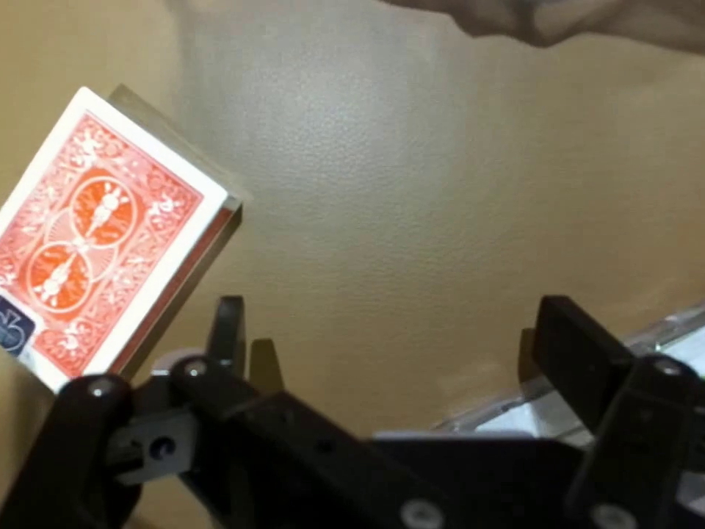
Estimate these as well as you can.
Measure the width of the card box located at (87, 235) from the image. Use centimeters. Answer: About 7.4 centimeters.
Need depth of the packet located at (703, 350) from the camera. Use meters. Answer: About 0.173 meters.
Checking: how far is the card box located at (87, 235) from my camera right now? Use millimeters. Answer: About 189 millimeters.
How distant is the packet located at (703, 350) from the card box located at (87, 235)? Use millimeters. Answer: About 208 millimeters.
